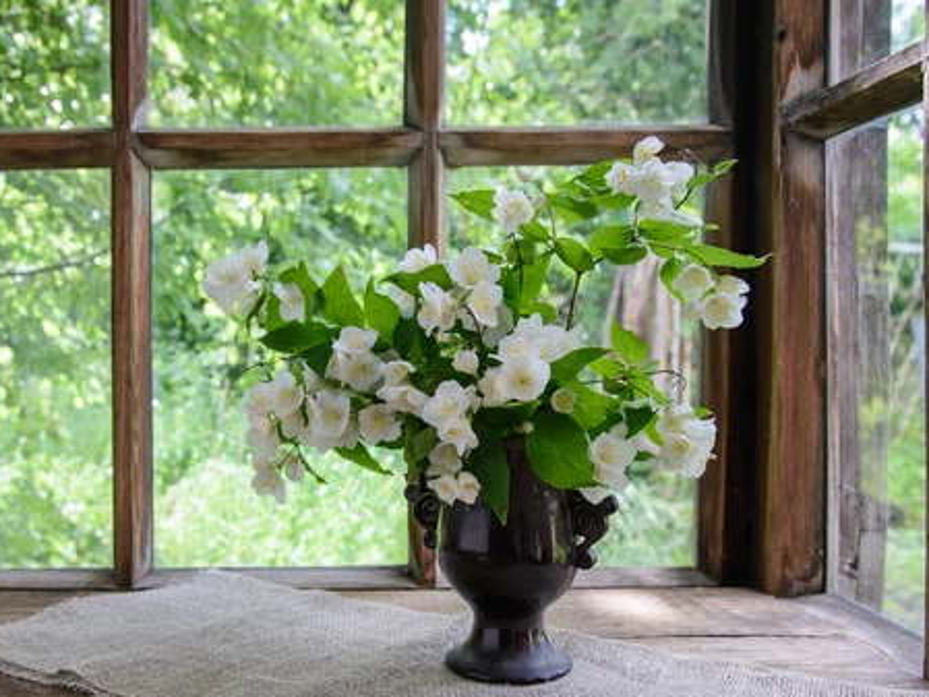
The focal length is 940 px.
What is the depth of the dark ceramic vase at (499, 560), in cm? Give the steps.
Opposite edges: (513, 438), (513, 684)
Physical span ≈ 26.7 cm
Span in the image = 684 - 438 = 246 px
Distance from the camera = focal length · physical span / span in the image = 940 · 26.7 / 246 = 102.0 cm
